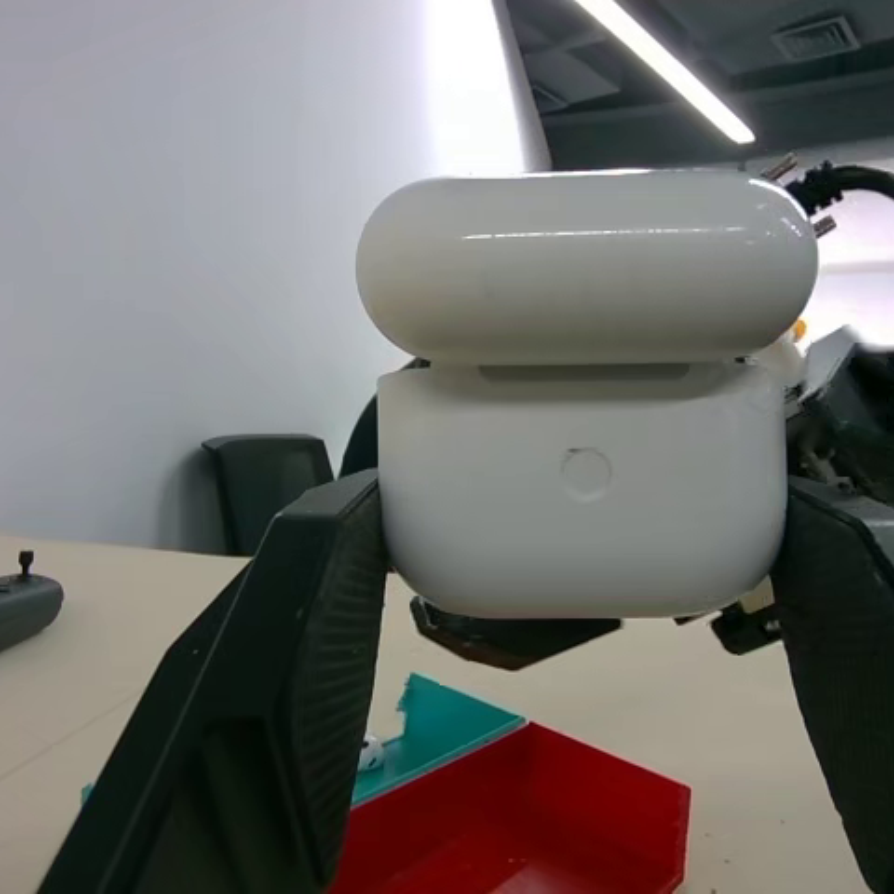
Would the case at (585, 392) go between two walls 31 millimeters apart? No.
